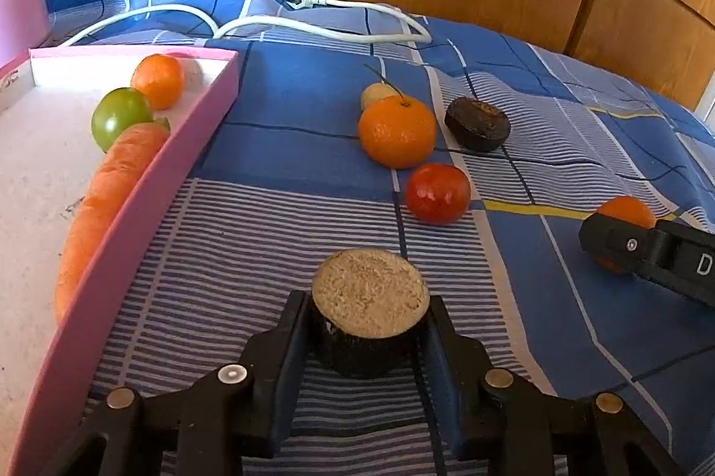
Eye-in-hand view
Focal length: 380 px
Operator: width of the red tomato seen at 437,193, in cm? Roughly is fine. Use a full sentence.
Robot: Measured across, the red tomato seen at 437,193 comes to 3 cm.
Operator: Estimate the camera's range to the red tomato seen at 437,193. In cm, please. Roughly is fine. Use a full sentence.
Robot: Relative to the camera, the red tomato seen at 437,193 sits at a depth of 16 cm.
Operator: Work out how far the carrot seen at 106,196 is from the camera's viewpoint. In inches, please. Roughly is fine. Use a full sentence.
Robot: The carrot seen at 106,196 has a depth from the camera of 4 in.
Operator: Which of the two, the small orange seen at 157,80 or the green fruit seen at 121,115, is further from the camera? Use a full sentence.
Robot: Between the small orange seen at 157,80 and the green fruit seen at 121,115, the greater distance from the camera belongs to the small orange.
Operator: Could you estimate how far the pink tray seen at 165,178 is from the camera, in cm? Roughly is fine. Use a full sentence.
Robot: Looking through the camera, the pink tray seen at 165,178 is about 13 cm away.
